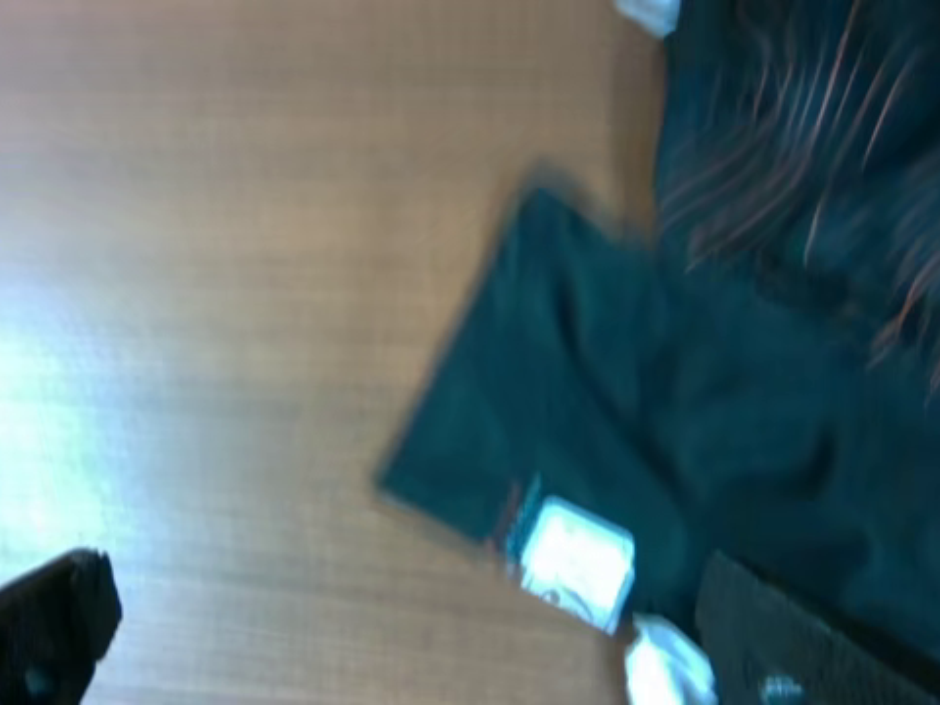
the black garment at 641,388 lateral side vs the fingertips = right
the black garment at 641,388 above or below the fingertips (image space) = above
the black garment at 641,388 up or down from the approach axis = down
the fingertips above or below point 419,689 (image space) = above
